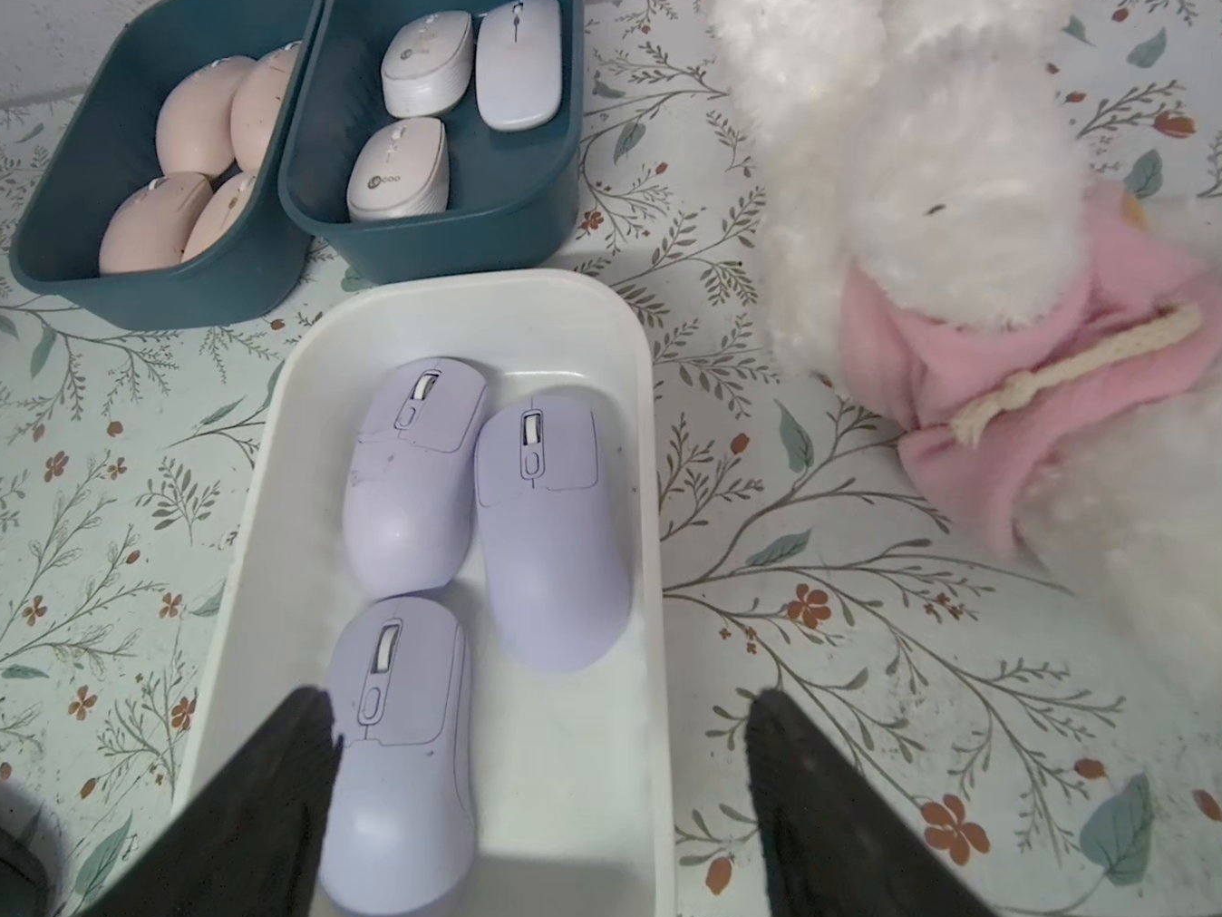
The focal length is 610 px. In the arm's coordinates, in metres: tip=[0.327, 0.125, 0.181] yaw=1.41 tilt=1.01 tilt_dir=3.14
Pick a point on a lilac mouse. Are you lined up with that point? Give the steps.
Lilac mouse: pixel (398, 836)
Where the gripper would land if lowered vertically: (644, 750)
Offset right in the image ≈ -0.082 m
Offset up in the image ≈ -0.025 m
Image right, in the arm's axes = (cos(yaw), sin(yaw)) = (cos(1.41), sin(1.41)) = (0.160, 0.987)
Image up, in the arm's axes = (-sin(yaw), cos(yaw)) = (-0.987, 0.160)
Move = offset right × image right + offset up × image up = -0.082 × (0.160, 0.987) + (-0.025) × (-0.987, 0.160) = (0.012, -0.085) m
New position = tip + move = (0.327, 0.125) + (0.012, -0.085) = (0.339, 0.040) m
Length of the move = √(0.012² + (-0.085)²) = 0.086 m
Lined up (within 0.02 m)? 0.086 ≥ 0.02, so no
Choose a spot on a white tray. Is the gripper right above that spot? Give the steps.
White tray: pixel (574, 795)
Where the gripper would land if lowered vertically: (644, 750)
Offset right in the image ≈ -0.028 m
Offset up in the image ≈ -0.014 m
Image right, in the arm's axes = (cos(yaw), sin(yaw)) = (cos(1.41), sin(1.41)) = (0.160, 0.987)
Image up, in the arm's axes = (-sin(yaw), cos(yaw)) = (-0.987, 0.160)
Move = offset right × image right + offset up × image up = -0.028 × (0.160, 0.987) + (-0.014) × (-0.987, 0.160) = (0.009, -0.030) m
New position = tip + move = (0.327, 0.125) + (0.009, -0.030) = (0.336, 0.095) m
Length of the move = √(0.009² + (-0.030)²) = 0.031 m
Lined up (within 0.02 m)? 0.031 ≥ 0.02, so no
